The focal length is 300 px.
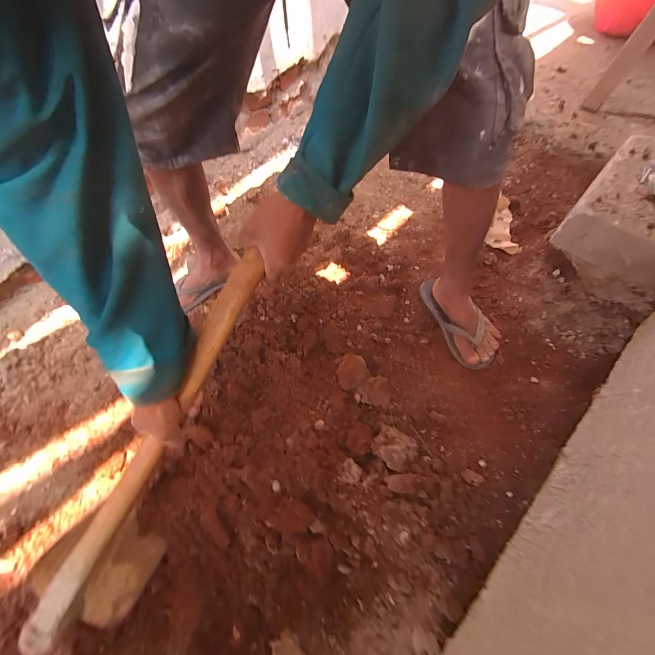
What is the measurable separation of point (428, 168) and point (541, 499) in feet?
1.730

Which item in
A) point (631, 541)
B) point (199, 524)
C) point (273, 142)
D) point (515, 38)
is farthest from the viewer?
point (273, 142)

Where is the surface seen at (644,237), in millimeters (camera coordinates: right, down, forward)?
(568, -161, 543)

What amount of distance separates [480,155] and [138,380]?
0.513m

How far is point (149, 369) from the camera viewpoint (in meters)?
0.334

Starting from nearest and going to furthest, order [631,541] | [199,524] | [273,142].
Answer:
[631,541] → [199,524] → [273,142]

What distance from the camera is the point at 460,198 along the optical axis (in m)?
0.517

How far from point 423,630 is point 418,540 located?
0.361 ft

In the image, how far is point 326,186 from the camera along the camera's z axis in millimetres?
302

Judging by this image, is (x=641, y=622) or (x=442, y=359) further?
(x=442, y=359)

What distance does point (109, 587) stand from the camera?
1.687 ft

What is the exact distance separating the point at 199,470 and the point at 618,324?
3.015 ft

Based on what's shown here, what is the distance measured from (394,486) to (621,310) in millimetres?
584

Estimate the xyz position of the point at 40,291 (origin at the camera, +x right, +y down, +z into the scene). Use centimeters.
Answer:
(-78.7, -9.9, 83.4)

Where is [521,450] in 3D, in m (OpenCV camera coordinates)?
(0.370, 0.236, 0.581)

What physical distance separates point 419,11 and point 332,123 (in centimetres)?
9.3

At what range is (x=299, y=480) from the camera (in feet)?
1.881

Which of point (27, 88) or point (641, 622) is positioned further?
point (641, 622)

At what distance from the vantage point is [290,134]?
1.140 m

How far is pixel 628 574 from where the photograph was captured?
0.265 meters

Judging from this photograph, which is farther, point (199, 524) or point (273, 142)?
point (273, 142)

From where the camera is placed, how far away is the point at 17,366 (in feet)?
2.465

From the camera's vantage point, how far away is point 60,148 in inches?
7.62
